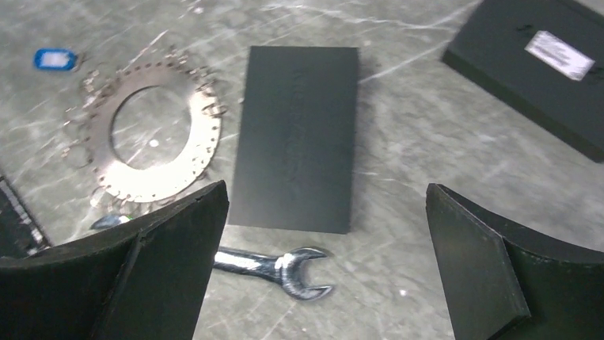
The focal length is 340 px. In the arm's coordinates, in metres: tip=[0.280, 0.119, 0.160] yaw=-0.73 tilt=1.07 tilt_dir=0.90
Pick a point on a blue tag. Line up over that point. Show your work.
Blue tag: at (53, 59)
Spot straight below the gripper: (352, 203)
Gap right in the image ≈ -0.314 m
Gap up in the image ≈ 0.153 m
Image right, in the arm's axes = (cos(yaw), sin(yaw)) = (cos(-0.73), sin(-0.73)) = (0.745, -0.667)
Image up, in the arm's axes = (-sin(yaw), cos(yaw)) = (0.667, 0.745)
Move = gap right * image right + gap up * image up = -0.314 * (0.745, -0.667) + 0.153 * (0.667, 0.745) = (-0.132, 0.323) m
New position = tip + move = (0.280, 0.119) + (-0.132, 0.323) = (0.148, 0.442) m
Distance to move = sqrt((-0.132)^2 + 0.323^2) = 0.349 m
Already lined up (within 0.02 m)? 0.349 >= 0.02, so no
